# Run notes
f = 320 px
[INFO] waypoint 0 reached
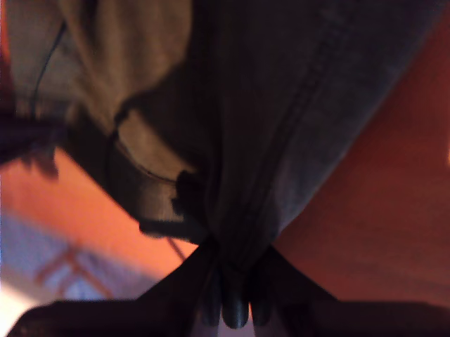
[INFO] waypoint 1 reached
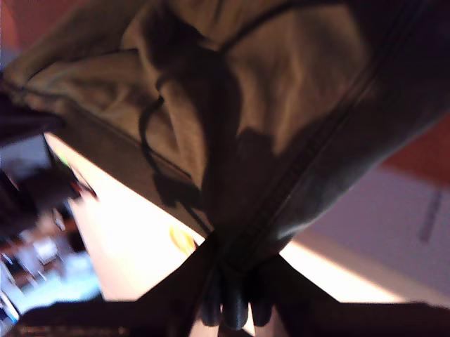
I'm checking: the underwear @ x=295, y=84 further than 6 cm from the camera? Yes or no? Yes
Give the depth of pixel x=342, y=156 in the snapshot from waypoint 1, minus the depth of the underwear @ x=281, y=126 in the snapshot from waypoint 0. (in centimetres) 2.1 cm
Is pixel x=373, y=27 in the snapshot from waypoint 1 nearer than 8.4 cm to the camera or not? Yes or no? No
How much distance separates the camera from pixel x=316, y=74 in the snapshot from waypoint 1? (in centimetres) 14.0 cm
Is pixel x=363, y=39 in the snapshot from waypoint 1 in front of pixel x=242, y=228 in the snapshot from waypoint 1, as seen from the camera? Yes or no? No
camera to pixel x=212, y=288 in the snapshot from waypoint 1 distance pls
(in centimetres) 9.5 cm
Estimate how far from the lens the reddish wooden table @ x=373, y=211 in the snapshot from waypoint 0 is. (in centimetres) 10.8 cm
